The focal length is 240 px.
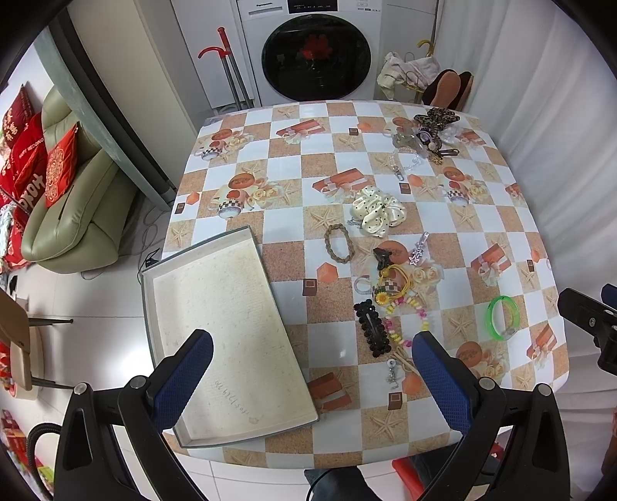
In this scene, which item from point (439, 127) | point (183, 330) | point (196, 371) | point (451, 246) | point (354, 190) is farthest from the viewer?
point (439, 127)

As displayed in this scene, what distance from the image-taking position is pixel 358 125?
464 mm

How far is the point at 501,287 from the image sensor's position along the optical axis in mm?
319

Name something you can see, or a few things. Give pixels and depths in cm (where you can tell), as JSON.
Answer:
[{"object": "black hair clip", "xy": [372, 328], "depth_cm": 31.1}, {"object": "shallow grey tray", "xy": [149, 305], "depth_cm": 32.6}, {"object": "brown braided bracelet", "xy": [338, 243]}, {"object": "cream dotted scrunchie", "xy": [378, 216], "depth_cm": 34.1}, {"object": "green bangle", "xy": [501, 318]}, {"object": "worktop", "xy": [339, 162], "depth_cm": 42.7}]

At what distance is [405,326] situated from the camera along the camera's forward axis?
1.028 feet

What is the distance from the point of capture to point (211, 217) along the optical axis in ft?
1.315

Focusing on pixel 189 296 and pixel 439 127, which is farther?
pixel 439 127

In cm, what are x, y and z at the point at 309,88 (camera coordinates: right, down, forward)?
(-0.8, -82.7, 90.4)

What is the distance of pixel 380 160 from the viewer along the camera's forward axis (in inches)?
16.73

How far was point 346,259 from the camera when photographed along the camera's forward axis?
0.349 metres

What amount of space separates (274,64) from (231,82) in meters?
0.240

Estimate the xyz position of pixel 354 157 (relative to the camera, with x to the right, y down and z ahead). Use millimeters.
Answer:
(86, -210, 431)

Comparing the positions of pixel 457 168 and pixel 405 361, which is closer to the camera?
pixel 405 361

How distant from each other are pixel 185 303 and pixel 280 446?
0.853 ft

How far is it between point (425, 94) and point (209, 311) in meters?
1.043

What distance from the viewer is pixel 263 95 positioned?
0.951 m

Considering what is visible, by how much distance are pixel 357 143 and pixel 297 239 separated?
0.835 feet

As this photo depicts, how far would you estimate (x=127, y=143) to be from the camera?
27.07 inches
